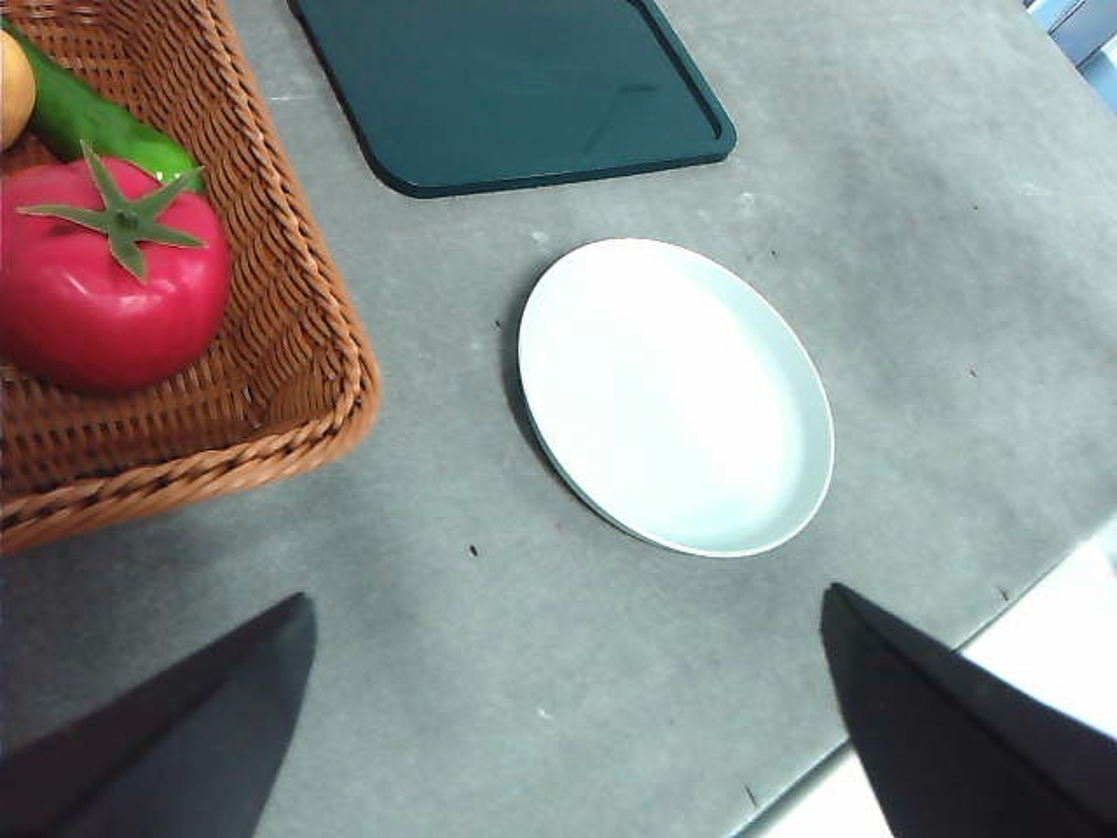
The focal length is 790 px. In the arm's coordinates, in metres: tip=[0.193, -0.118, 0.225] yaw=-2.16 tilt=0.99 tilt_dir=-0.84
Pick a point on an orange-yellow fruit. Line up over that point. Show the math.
Orange-yellow fruit: at (14, 89)
Where the gripper would land: (372, 806)
Offset right in the picture ≈ -0.175 m
Offset up in the picture ≈ 0.227 m
Picture right, in the arm's axes = (cos(yaw), sin(yaw)) = (cos(-2.16), sin(-2.16)) = (-0.556, -0.831)
Picture up, in the arm's axes = (-sin(yaw), cos(yaw)) = (0.831, -0.556)
Move = offset right · picture right + offset up · picture up = -0.175 · (-0.556, -0.831) + 0.227 · (0.831, -0.556) = (0.286, 0.019) m
Goal = tip + move = (0.193, -0.118) + (0.286, 0.019) = (0.479, -0.099) m
Distance to move = √(0.286² + 0.019²) = 0.287 m
Lined up before the move (within 0.02 m)? 0.287 ≥ 0.02, so no
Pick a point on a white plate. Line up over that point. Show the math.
White plate: at (679, 393)
Where the gripper would land: (372, 806)
Offset right in the picture ≈ 0.136 m
Offset up in the picture ≈ 0.207 m
Picture right, in the arm's axes = (cos(yaw), sin(yaw)) = (cos(-2.16), sin(-2.16)) = (-0.556, -0.831)
Picture up, in the arm's axes = (-sin(yaw), cos(yaw)) = (0.831, -0.556)
Move = offset right · picture right + offset up · picture up = 0.136 · (-0.556, -0.831) + 0.207 · (0.831, -0.556) = (0.096, -0.228) m
Goal = tip + move = (0.193, -0.118) + (0.096, -0.228) = (0.289, -0.346) m
Distance to move = √(0.096² + (-0.228)²) = 0.247 m
Lined up before the move (within 0.02 m)? 0.247 ≥ 0.02, so no
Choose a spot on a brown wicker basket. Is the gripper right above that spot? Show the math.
Brown wicker basket: at (306, 374)
Where the gripper would land: (372, 806)
Offset right in the picture ≈ -0.052 m
Offset up in the picture ≈ 0.139 m
Picture right, in the arm's axes = (cos(yaw), sin(yaw)) = (cos(-2.16), sin(-2.16)) = (-0.556, -0.831)
Picture up, in the arm's axes = (-sin(yaw), cos(yaw)) = (0.831, -0.556)
Move = offset right · picture right + offset up · picture up = -0.052 · (-0.556, -0.831) + 0.139 · (0.831, -0.556) = (0.144, -0.034) m
Goal = tip + move = (0.193, -0.118) + (0.144, -0.034) = (0.337, -0.152) m
Distance to move = √(0.144² + (-0.034)²) = 0.148 m
Lined up (within 0.02 m)? 0.148 ≥ 0.02, so no
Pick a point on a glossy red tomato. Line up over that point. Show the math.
Glossy red tomato: at (105, 288)
Where the gripper would land: (372, 806)
Offset right in the picture ≈ -0.114 m
Offset up in the picture ≈ 0.133 m
Picture right, in the arm's axes = (cos(yaw), sin(yaw)) = (cos(-2.16), sin(-2.16)) = (-0.556, -0.831)
Picture up, in the arm's axes = (-sin(yaw), cos(yaw)) = (0.831, -0.556)
Move = offset right · picture right + offset up · picture up = -0.114 · (-0.556, -0.831) + 0.133 · (0.831, -0.556) = (0.174, 0.021) m
Goal = tip + move = (0.193, -0.118) + (0.174, 0.021) = (0.367, -0.097) m
Distance to move = √(0.174² + 0.021²) = 0.175 m
Lined up before the move (within 0.02 m)? 0.175 ≥ 0.02, so no
